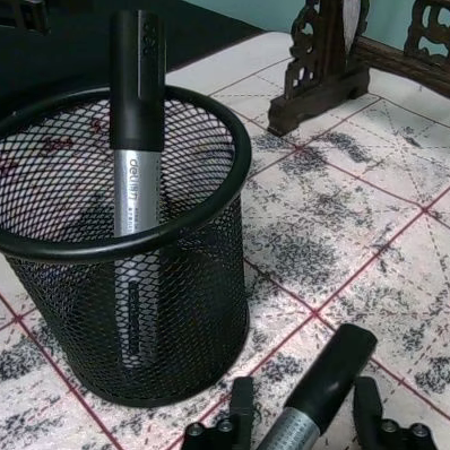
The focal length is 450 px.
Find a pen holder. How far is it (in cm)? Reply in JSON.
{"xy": [33, 182], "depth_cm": 17.1}
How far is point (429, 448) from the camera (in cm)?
13.0
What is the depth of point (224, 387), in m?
0.191
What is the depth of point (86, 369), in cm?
16.7
